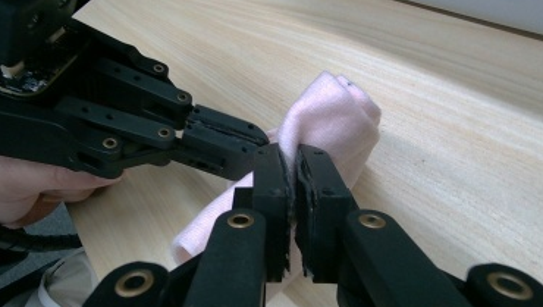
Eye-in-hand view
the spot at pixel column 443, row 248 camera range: 14 cm
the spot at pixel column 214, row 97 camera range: 24 cm
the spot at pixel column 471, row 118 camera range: 17 cm
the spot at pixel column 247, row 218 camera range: 7 cm
